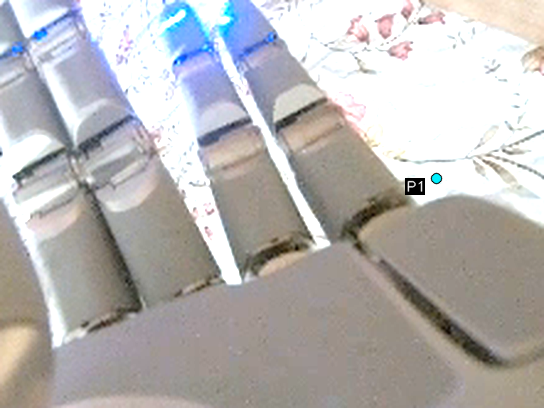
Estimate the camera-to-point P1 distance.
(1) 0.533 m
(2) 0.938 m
1
